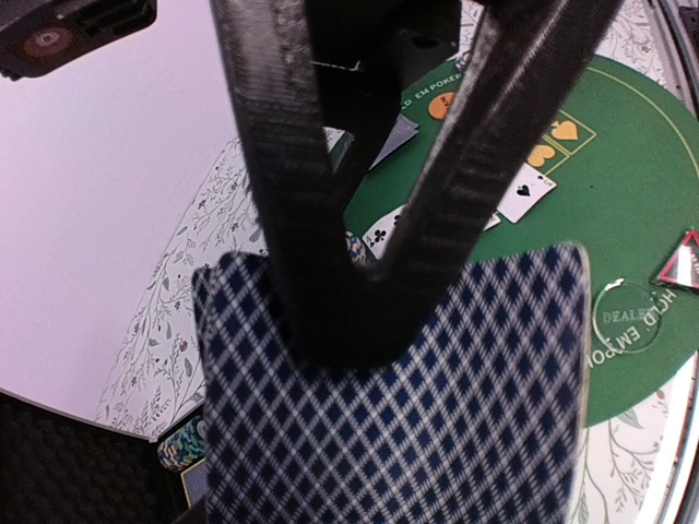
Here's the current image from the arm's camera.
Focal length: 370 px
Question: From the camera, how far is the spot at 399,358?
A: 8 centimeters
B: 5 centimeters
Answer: B: 5 centimeters

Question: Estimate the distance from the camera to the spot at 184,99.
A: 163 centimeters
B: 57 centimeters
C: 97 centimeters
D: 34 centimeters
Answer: B: 57 centimeters

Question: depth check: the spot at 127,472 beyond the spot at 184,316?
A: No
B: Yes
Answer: A: No

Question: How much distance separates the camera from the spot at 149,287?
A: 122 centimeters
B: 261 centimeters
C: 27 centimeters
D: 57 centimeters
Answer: D: 57 centimeters

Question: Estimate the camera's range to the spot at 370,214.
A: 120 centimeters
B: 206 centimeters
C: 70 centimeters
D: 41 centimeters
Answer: D: 41 centimeters

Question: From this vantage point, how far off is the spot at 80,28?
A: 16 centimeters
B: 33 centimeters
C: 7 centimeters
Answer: C: 7 centimeters

